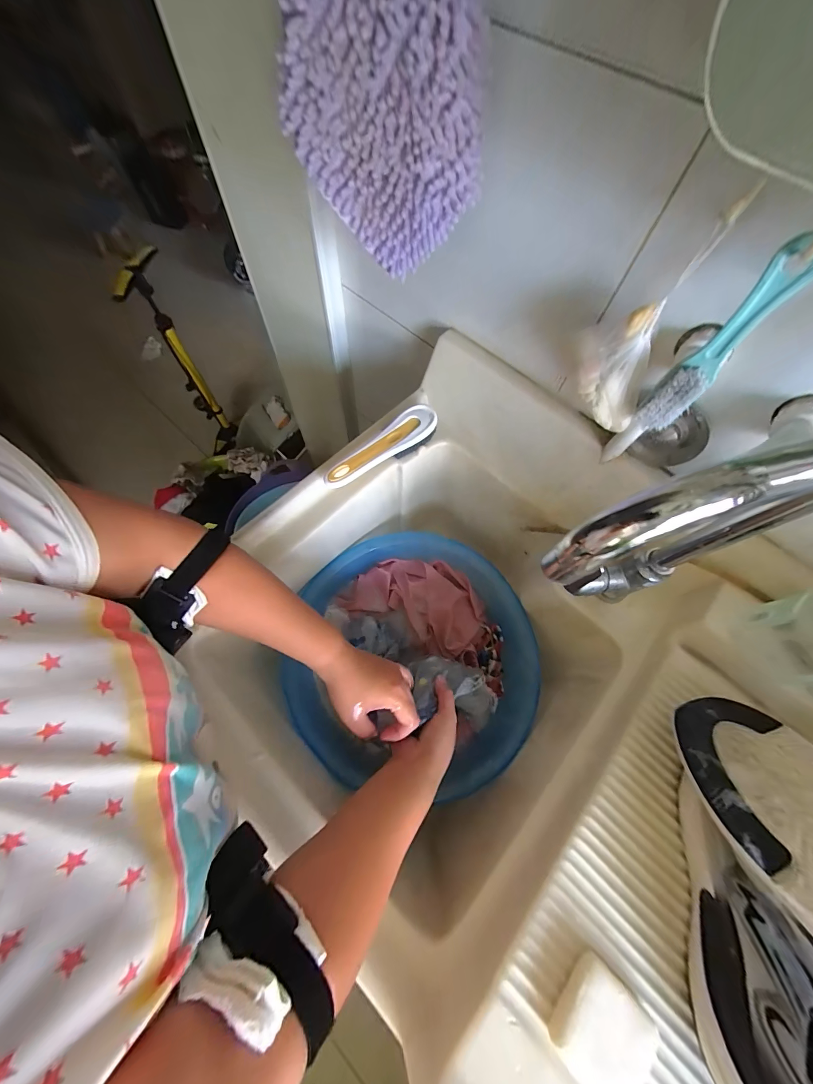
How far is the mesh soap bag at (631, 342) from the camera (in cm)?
30.7
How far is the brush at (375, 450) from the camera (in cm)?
49.5
